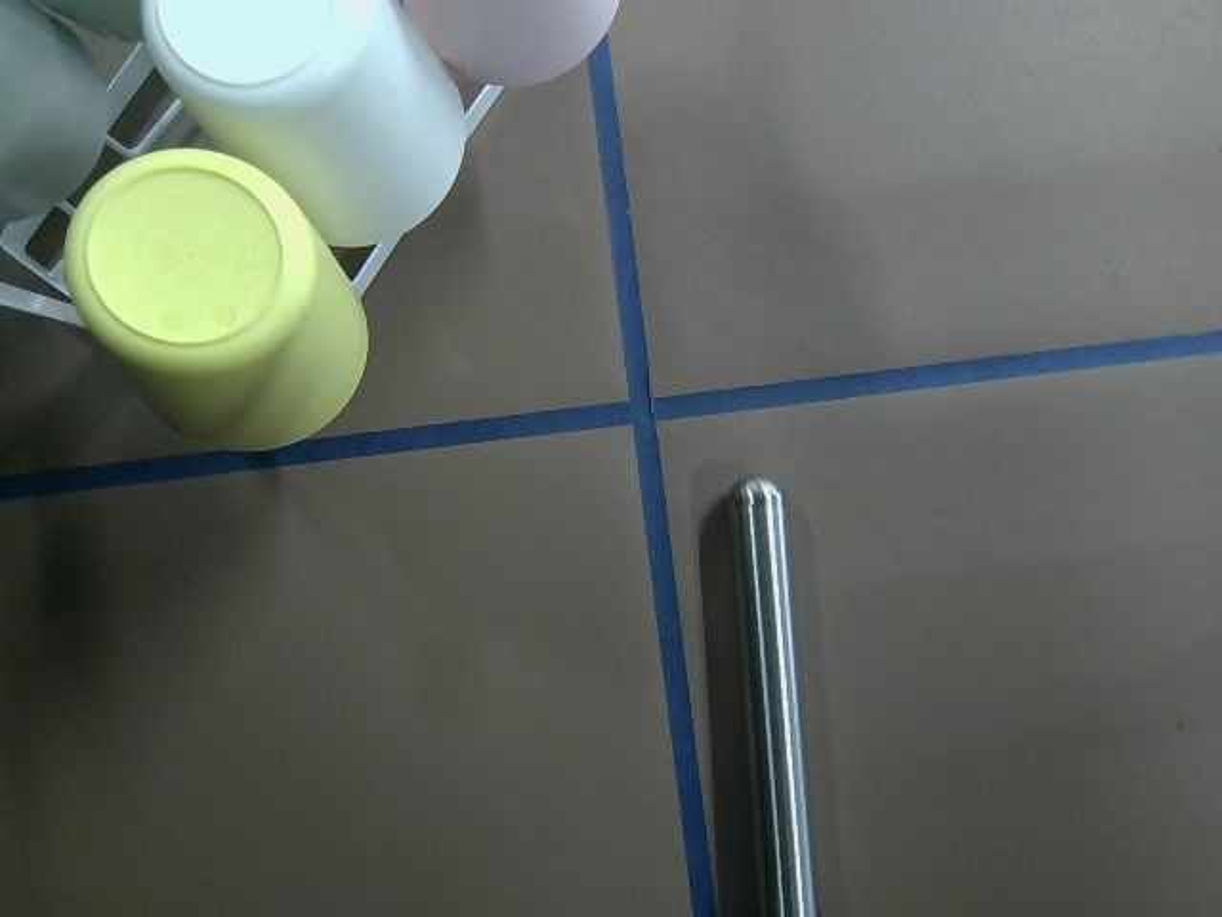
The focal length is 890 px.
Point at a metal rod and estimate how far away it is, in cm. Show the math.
Pixel: (787, 877)
Endpoints: (751, 699), (799, 696)
Size in the image = √((799 − 751)² + (699 − 696)²) = 48 px
Real size ≈ 1.9 cm
Distance from the camera = focal length × real size ÷ size in the image = 890 × 1.9 ÷ 48 = 35.2 cm
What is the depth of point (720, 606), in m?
0.369
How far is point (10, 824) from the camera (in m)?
0.363
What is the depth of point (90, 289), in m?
0.205
